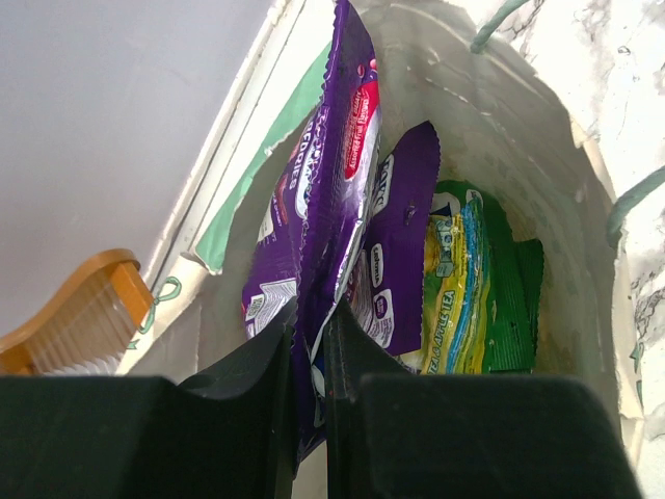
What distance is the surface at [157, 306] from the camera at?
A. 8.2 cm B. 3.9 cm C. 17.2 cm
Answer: C. 17.2 cm
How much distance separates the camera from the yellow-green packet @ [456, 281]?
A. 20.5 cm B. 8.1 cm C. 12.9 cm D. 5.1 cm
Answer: A. 20.5 cm
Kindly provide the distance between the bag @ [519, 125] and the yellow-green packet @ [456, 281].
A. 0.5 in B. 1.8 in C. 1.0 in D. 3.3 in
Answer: D. 3.3 in
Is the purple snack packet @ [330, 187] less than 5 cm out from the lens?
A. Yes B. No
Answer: B. No
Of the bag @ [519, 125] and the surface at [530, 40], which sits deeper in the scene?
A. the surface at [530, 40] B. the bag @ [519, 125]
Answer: A. the surface at [530, 40]
